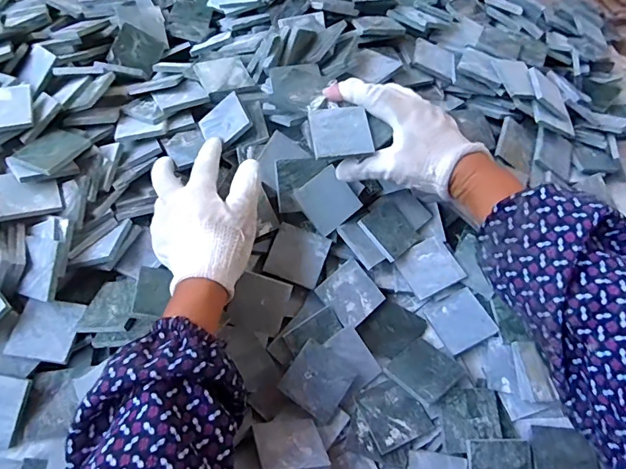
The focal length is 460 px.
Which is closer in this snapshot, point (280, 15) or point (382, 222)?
point (382, 222)

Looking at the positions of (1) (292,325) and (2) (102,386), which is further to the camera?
(1) (292,325)

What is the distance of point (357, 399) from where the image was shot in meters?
0.383

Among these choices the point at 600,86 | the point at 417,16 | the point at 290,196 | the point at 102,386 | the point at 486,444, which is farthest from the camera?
the point at 600,86

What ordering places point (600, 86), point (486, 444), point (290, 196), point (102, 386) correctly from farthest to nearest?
point (600, 86) → point (290, 196) → point (486, 444) → point (102, 386)

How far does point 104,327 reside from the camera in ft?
1.210

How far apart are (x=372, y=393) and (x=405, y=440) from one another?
0.144 ft

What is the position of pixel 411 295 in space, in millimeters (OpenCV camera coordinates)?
(94, 58, 442)

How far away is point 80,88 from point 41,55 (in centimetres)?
6.2

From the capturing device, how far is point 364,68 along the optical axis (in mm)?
467

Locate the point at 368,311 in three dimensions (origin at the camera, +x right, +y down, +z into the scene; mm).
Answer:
(50, 70, 418)

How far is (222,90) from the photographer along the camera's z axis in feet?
1.484

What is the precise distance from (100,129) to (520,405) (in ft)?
1.511

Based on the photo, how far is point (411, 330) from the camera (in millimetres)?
424

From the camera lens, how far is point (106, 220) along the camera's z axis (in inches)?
16.47

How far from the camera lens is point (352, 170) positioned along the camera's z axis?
15.54 inches

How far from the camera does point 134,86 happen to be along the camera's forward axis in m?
0.467

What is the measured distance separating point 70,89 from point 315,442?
40.1 cm

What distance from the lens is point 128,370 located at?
276mm

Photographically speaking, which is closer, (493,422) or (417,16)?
(493,422)

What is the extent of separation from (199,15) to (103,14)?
0.113m

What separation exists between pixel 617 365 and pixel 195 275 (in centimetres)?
27.2

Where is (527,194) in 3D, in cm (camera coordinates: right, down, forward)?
(15.1, -2.8, 32.4)
